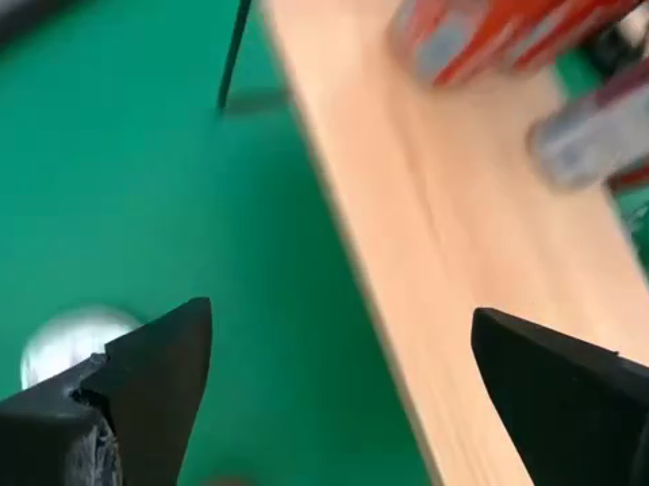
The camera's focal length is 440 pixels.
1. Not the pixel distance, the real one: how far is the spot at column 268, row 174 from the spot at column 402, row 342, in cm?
20.6cm
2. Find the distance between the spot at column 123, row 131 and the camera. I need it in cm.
33.9cm
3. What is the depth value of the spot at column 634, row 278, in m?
0.302m
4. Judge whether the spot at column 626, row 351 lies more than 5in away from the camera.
yes
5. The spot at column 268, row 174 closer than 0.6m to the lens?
yes
